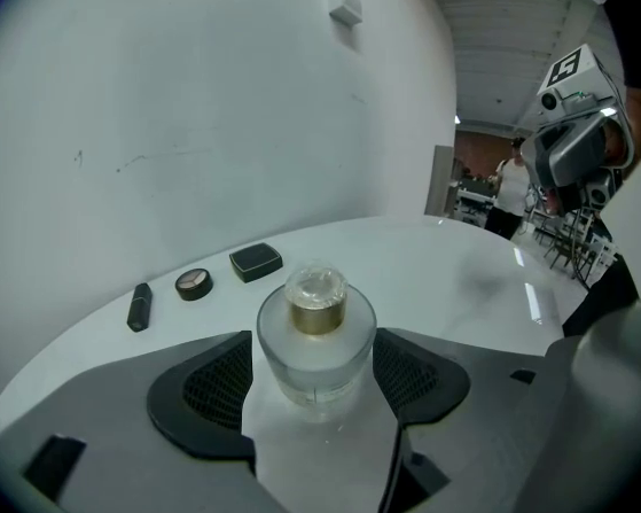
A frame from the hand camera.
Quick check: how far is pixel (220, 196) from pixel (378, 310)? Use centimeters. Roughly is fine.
29 centimeters.
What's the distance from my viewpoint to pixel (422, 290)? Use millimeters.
217 millimeters.
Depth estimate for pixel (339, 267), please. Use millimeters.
263 millimeters.
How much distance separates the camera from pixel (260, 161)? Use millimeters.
279 millimeters.
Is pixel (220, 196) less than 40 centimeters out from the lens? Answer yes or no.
Yes.
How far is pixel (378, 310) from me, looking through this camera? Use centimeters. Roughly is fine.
19 centimeters.
